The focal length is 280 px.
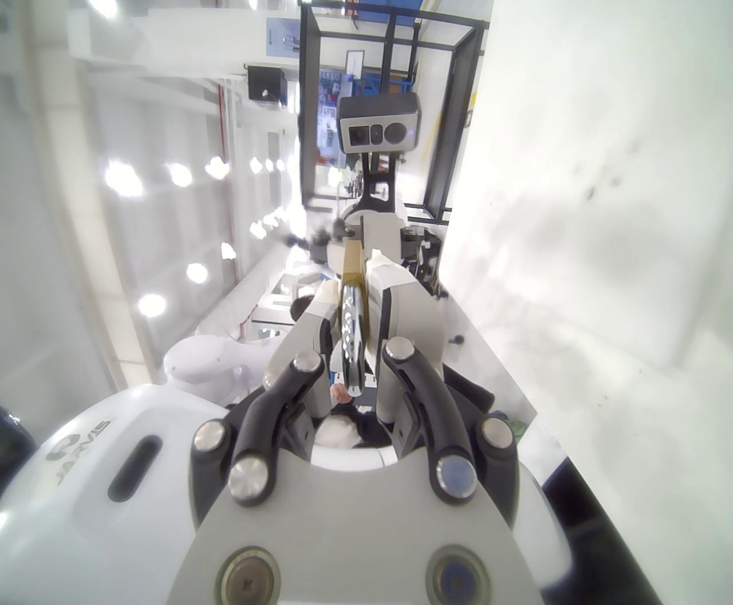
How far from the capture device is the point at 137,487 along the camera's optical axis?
0.245m

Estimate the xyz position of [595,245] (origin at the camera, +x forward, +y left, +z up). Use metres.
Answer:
(0.223, -0.196, 0.039)

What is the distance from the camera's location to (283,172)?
5.426m

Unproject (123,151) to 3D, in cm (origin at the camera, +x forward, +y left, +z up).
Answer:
(314.5, 288.6, 169.4)

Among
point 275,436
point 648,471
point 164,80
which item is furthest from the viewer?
point 164,80

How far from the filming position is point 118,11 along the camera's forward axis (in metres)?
2.617

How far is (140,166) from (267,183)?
2357 millimetres

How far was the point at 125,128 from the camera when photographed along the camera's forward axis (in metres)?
3.110

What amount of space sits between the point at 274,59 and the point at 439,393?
4952 mm

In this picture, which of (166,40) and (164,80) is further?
(164,80)

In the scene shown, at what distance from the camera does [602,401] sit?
8.07 inches

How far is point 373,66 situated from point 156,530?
15.980 ft

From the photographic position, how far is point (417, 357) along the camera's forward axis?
0.289 ft

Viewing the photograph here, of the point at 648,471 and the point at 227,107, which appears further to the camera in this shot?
the point at 227,107

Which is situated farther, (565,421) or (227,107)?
(227,107)

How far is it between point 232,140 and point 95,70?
6.642 ft

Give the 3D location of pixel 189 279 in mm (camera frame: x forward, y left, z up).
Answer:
(4432, 2812, 191)

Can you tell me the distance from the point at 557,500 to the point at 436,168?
1.461m

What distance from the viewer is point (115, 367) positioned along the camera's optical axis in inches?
139.24

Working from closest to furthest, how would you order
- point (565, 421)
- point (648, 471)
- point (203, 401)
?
point (648, 471)
point (565, 421)
point (203, 401)

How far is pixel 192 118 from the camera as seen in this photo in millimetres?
4003

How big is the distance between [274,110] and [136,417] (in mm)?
5390

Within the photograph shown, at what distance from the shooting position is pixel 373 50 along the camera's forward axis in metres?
3.671
